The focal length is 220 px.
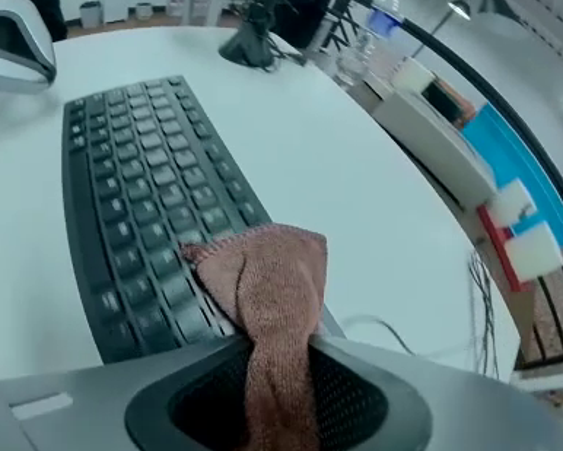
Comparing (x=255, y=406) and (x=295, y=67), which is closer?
(x=255, y=406)

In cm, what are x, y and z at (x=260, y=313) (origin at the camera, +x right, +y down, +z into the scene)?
(-1.0, 4.2, 10.1)

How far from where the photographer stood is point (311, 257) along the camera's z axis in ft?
0.40

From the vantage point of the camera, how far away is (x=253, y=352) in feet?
0.30

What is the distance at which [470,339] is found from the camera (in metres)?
0.19

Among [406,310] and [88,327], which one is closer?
[88,327]

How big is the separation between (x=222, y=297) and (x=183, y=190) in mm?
75

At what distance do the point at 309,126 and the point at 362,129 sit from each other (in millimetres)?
101

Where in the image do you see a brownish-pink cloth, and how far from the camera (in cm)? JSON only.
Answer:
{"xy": [270, 343], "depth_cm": 9.2}

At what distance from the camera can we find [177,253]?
0.393ft

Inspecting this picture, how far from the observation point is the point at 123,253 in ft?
0.36

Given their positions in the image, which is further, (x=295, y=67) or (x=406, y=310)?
(x=295, y=67)

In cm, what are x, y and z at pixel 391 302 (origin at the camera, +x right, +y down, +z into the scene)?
(9.7, 6.8, 17.6)

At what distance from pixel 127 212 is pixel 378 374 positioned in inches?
5.98

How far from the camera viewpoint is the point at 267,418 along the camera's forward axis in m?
0.08

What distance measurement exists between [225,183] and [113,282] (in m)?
0.10

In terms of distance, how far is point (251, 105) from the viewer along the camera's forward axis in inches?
9.61

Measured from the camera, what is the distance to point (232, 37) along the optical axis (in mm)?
291
